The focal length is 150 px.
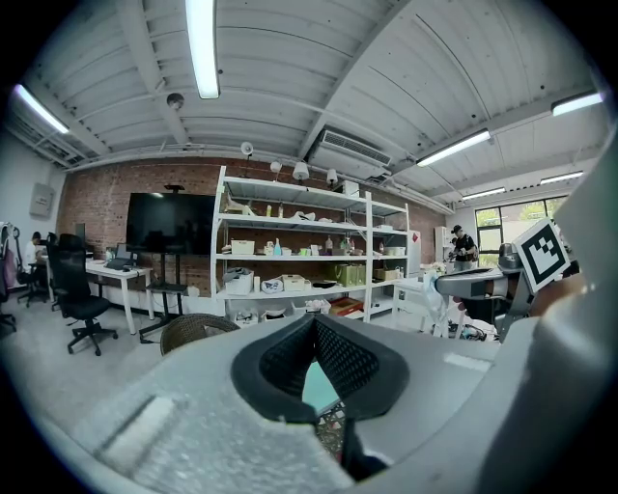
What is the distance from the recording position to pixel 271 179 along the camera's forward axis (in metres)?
2.196

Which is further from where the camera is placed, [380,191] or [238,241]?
[380,191]

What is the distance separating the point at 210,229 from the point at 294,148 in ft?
6.315

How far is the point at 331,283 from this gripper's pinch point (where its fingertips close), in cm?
194.6

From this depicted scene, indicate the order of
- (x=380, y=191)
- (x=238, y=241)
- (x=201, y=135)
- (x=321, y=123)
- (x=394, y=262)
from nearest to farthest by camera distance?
1. (x=238, y=241)
2. (x=321, y=123)
3. (x=201, y=135)
4. (x=394, y=262)
5. (x=380, y=191)

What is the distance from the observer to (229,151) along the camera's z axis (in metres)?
1.813

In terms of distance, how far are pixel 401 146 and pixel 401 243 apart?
5.792 feet

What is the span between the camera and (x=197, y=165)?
176.4 cm

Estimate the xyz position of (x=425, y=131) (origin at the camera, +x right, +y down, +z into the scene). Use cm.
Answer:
(171.0, -168.0, 152.6)

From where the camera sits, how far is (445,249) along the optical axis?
12.294 feet

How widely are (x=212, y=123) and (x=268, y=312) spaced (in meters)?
2.723

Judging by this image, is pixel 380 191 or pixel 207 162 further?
pixel 380 191

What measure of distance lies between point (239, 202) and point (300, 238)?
1068mm

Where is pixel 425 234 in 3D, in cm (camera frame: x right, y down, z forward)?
(341.3, -25.4, 372.6)

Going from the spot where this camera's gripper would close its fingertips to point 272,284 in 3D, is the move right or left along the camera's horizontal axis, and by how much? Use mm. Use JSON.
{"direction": "left", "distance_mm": 427}

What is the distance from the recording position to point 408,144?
1896mm

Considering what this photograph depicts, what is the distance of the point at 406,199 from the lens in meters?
3.408

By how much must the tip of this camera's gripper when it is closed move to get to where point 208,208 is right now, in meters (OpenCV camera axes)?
(-1.185, -0.449, 1.337)

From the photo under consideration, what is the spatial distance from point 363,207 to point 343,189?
565 mm

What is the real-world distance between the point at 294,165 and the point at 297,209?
78.1 cm

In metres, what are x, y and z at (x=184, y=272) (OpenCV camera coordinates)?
(-1.794, 0.416, 1.680)

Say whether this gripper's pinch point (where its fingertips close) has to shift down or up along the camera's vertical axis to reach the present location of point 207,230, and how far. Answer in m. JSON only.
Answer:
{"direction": "up", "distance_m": 0.205}

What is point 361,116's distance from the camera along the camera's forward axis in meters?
1.532

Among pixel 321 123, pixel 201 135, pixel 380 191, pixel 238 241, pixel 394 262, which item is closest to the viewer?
pixel 238 241

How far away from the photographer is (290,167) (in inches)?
91.09

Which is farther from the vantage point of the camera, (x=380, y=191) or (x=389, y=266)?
(x=380, y=191)

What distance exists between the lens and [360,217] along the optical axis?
8.961 feet
